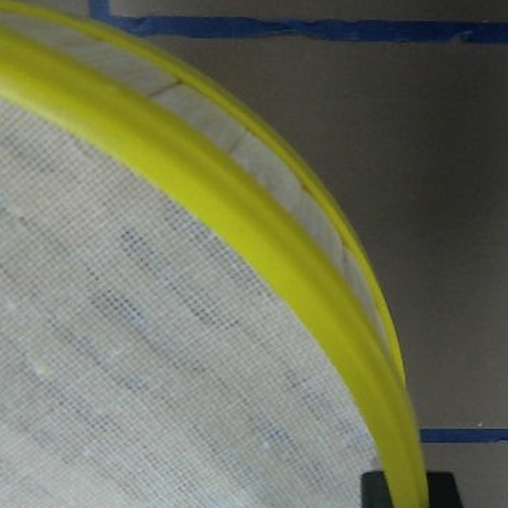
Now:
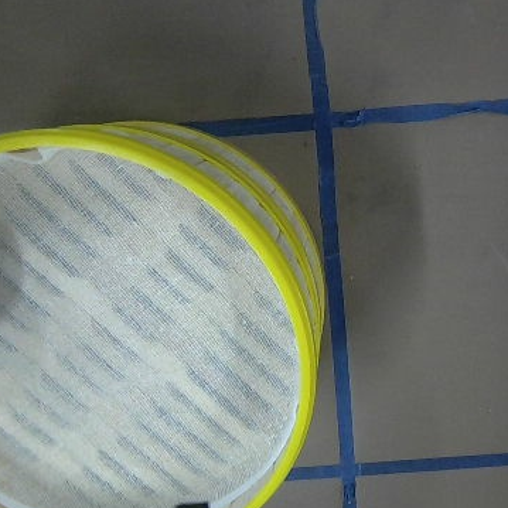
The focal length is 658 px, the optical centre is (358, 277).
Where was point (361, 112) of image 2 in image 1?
[148, 20]
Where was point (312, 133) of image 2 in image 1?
hidden
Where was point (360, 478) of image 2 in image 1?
hidden
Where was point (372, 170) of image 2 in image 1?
hidden
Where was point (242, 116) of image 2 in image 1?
hidden
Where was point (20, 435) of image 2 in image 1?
out of view
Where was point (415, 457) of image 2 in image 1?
hidden
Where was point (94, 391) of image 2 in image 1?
out of view
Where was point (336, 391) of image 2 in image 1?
hidden
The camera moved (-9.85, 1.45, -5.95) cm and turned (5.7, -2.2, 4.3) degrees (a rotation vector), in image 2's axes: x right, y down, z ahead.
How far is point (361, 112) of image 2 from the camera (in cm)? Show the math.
Match in image 1: (148, 20)
Lens distortion: small
Corrected for the turn = (148, 20) rotated by (-5.7, 2.2, -4.3) degrees = (166, 110)
Parallax in x = 166 - 361 = -195 px
Pixels from centre = 166 - 358 = -192 px
Depth = (focal length * move right - pixels from centre * move ahead) / parallax = (658 * (-9.85) - (-192) * (-5.95)) / (-195) = (-6481.3 - 1142.4) / (-195) = -7623.7 / (-195) = 39.1 cm
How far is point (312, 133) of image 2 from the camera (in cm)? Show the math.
Match in image 1: hidden, so can't triangulate
Depth by eye ~ 39.7 cm
